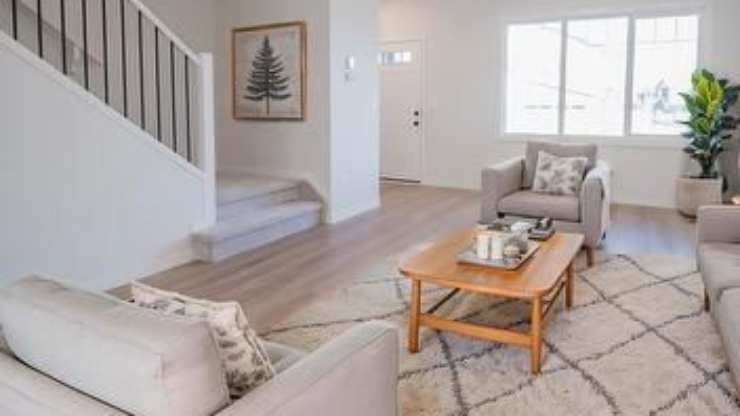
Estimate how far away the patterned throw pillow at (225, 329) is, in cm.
115.6
